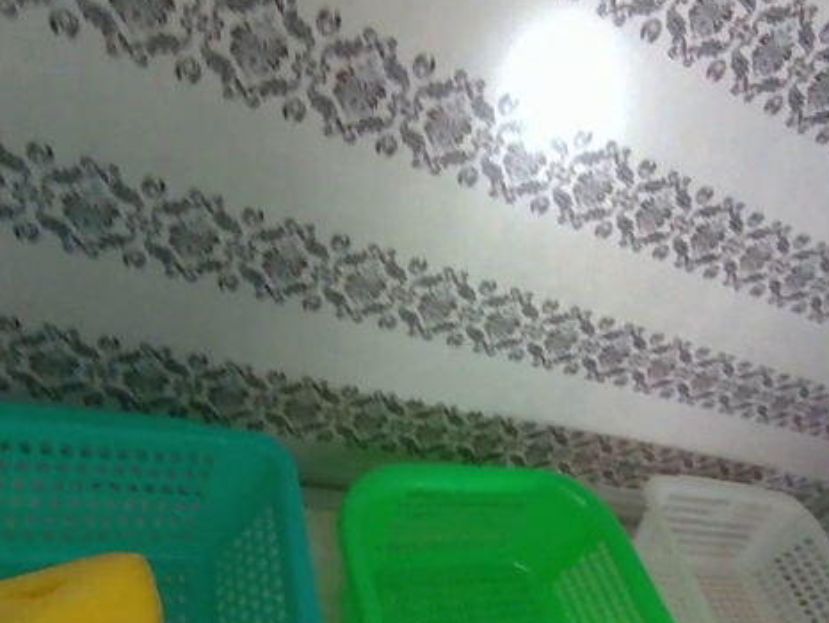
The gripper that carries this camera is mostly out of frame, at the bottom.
distance from fingertips to the teal basket seen at 47,485 (centimeters) = 44.1
